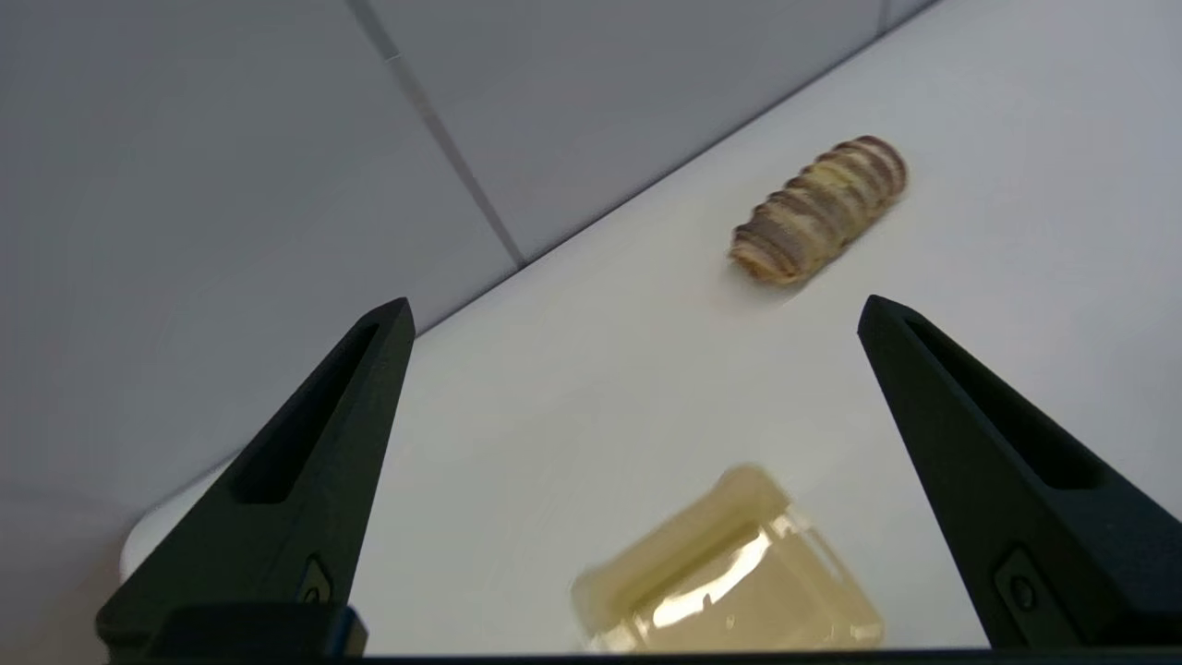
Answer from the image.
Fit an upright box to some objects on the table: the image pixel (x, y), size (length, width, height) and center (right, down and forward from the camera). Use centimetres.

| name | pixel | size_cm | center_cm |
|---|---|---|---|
| brown striped pastry | [802, 226] | [14.7, 6.0, 5.3] | [17.7, -8.5, 45.8] |

